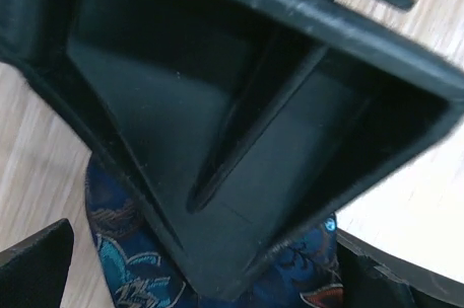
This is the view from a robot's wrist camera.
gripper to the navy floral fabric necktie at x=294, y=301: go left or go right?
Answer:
Right.
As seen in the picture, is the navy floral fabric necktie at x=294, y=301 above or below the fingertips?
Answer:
Below.
